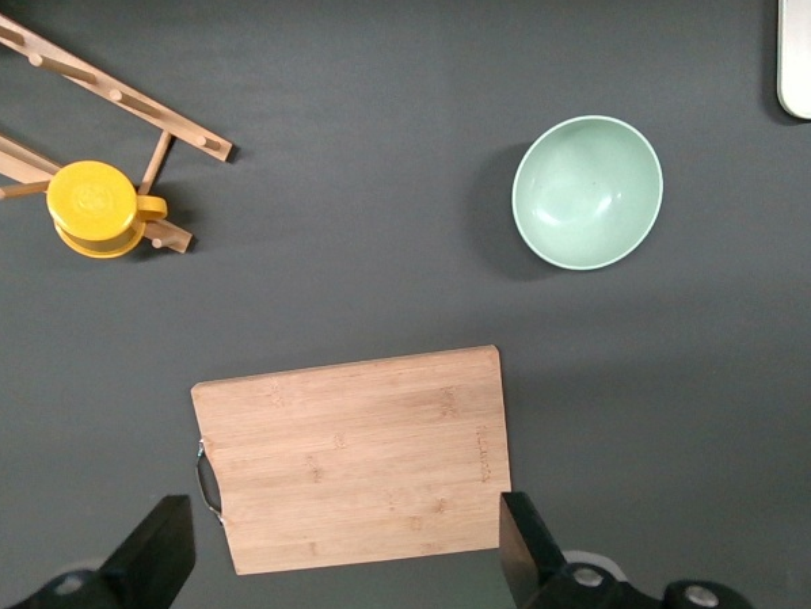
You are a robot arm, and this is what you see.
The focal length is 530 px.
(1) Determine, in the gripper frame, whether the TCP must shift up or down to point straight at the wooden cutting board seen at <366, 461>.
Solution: down
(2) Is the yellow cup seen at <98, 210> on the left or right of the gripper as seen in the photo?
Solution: left
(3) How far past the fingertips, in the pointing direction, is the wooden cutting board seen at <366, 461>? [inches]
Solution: 16.1
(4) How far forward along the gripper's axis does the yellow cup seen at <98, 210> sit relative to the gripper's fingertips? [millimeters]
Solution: 281
